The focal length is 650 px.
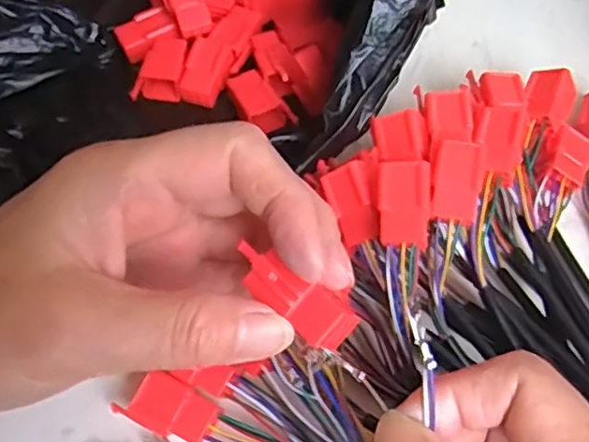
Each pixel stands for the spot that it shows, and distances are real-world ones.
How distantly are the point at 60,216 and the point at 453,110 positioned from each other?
0.17 meters

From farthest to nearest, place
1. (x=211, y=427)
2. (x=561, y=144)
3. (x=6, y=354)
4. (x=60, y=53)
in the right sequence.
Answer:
(x=60, y=53)
(x=561, y=144)
(x=211, y=427)
(x=6, y=354)

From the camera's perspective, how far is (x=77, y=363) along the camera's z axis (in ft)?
0.55

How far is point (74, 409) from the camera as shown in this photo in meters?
0.26

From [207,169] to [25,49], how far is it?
21.9 centimetres

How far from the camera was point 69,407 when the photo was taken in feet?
0.85

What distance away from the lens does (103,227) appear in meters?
0.18

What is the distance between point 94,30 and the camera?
354 millimetres

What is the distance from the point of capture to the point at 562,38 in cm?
35.8

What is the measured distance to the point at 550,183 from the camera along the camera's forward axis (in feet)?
0.94

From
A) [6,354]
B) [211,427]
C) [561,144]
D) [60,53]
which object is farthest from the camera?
[60,53]

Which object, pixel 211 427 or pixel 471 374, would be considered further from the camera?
pixel 211 427

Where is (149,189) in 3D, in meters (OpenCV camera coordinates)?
(-0.039, -0.008, 0.177)

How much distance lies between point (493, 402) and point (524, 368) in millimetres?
12

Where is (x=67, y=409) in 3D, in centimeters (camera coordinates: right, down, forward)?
(-8.9, 7.4, 26.0)

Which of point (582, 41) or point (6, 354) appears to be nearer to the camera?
point (6, 354)

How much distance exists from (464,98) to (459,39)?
0.10 meters

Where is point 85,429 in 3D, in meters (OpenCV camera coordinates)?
(-0.081, 0.081, 0.257)

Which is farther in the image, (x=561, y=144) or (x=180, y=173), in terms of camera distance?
(x=561, y=144)

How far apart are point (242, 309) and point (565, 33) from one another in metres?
0.28

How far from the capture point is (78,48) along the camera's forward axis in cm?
35.1

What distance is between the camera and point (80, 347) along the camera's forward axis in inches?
6.45

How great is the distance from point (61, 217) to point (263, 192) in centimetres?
5.4
